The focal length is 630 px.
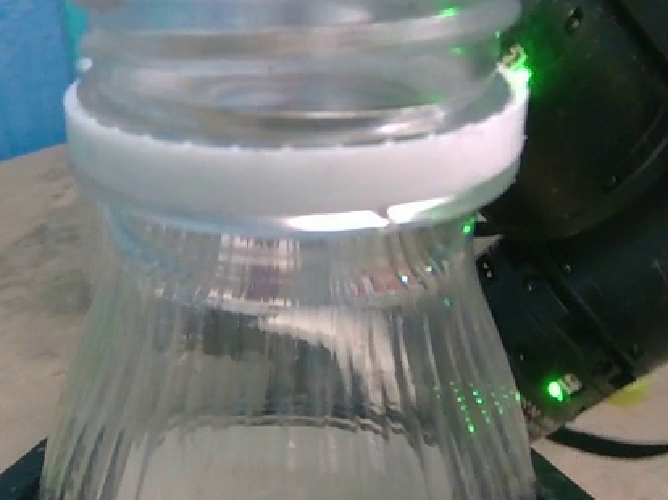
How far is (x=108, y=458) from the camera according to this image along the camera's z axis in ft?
0.21

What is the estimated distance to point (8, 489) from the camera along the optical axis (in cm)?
7.4

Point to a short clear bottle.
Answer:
(289,166)

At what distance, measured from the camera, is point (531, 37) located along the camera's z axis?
0.430 feet

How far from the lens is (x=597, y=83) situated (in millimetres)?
138

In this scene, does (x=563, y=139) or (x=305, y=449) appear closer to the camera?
(x=305, y=449)

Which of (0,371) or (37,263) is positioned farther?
(37,263)

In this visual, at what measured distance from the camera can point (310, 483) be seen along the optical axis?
62 millimetres

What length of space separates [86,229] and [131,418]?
424 mm

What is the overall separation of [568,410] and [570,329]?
25 millimetres

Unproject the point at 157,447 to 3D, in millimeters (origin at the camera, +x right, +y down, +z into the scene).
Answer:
(-18, 20, 62)

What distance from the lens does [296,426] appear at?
6.3 centimetres

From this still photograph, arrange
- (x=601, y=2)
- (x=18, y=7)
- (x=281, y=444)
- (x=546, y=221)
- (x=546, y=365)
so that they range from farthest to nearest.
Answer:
(x=18, y=7)
(x=546, y=365)
(x=546, y=221)
(x=601, y=2)
(x=281, y=444)

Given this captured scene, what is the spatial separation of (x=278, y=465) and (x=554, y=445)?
0.28 meters

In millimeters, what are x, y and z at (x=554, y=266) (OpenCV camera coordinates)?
(59, 4, 176)

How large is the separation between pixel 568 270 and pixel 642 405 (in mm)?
196

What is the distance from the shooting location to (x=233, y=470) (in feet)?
0.20

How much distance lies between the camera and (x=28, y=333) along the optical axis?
35.1 centimetres
